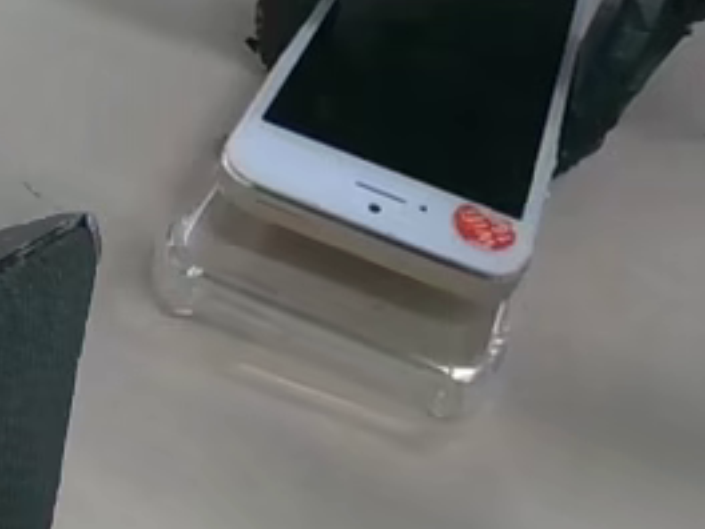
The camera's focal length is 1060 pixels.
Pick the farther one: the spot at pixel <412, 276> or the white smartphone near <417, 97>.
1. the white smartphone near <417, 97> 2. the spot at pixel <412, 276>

1.

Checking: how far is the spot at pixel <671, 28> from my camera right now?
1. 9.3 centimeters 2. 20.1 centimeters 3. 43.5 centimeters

2.

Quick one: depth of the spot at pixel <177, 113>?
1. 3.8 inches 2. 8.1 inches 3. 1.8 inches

2.

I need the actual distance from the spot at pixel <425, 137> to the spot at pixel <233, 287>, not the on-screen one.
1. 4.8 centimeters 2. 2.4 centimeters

1.

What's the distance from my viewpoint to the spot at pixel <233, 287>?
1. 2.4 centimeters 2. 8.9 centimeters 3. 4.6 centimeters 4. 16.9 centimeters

4.

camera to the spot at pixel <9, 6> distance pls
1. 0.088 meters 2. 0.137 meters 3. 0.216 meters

3.

